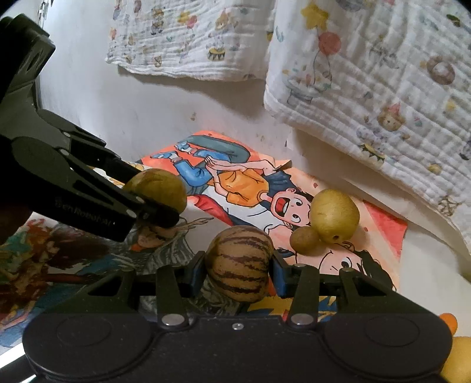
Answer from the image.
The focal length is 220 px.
When pixel columns are numbered from the left, which object has the smaller column index, the yellow round fruit @ [159, 185] or the oval fruit @ [334, 214]? Answer: The yellow round fruit
If the gripper traveled in a straight line from the camera to each object, which trip would be shorter, the oval fruit @ [334, 214] or the round brown-striped fruit @ [238, 257]? Answer: The round brown-striped fruit
If a fog effect that thickens with distance were added to this image, which of the round brown-striped fruit @ [238, 257] or the yellow round fruit @ [159, 185] would look more washed out? Answer: The yellow round fruit
If a tool sweeps the oval fruit @ [334, 214] leftward in the camera image, does the oval fruit @ [334, 214] get closer to the yellow round fruit @ [159, 185]? Answer: Yes
